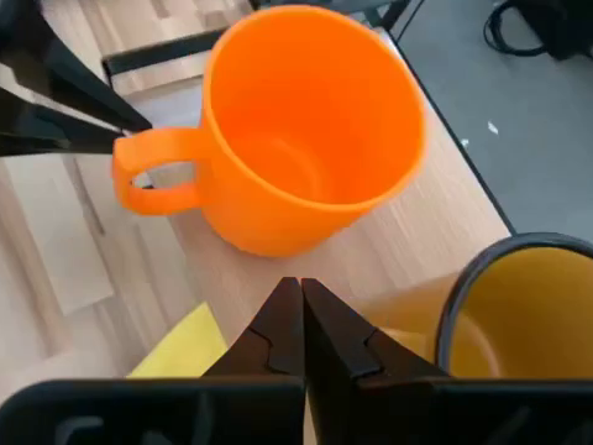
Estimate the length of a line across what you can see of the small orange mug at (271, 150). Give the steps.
Actual size ≈ 10.6 cm
Endpoints: (205, 216), (383, 42)
Size in the image = √((383 - 205)² + (216 - 42)²) = 249 px
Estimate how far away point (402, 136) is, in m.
0.160
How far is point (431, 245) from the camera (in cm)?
24.7
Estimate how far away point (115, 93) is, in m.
0.201
